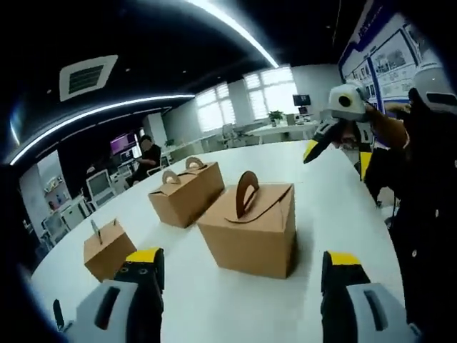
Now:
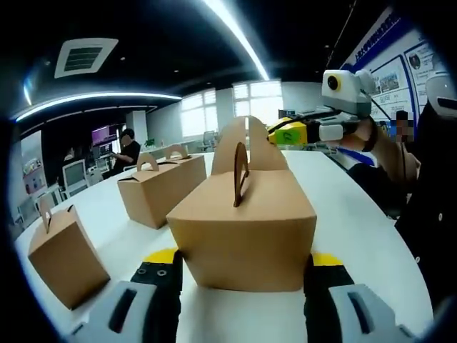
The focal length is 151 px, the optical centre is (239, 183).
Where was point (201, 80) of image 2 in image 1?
[211, 75]
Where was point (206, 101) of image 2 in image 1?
[219, 95]
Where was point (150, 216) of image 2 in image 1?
[177, 219]
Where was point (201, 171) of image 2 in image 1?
[217, 176]
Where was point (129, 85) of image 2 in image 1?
[140, 92]
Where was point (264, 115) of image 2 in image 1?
[279, 102]
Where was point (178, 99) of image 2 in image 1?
[191, 97]
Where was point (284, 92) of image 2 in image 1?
[296, 77]
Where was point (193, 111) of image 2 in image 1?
[208, 107]
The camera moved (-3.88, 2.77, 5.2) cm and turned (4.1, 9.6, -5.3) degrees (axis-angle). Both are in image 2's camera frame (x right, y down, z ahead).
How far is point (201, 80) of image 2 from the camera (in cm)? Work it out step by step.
In image 1: (211, 75)
Lens distortion: too large to triangulate
Depth ~ 365.3 cm
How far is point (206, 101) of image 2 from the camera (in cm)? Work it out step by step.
In image 1: (219, 95)
Lens distortion: too large to triangulate
Depth ~ 470.0 cm
